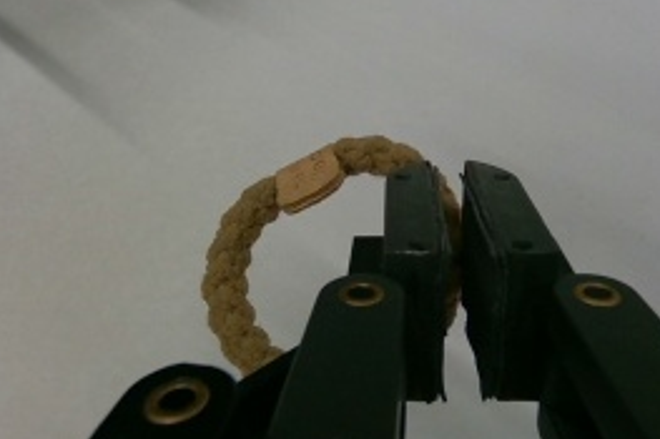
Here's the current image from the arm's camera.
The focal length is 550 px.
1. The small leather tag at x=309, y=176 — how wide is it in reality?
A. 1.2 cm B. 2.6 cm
A
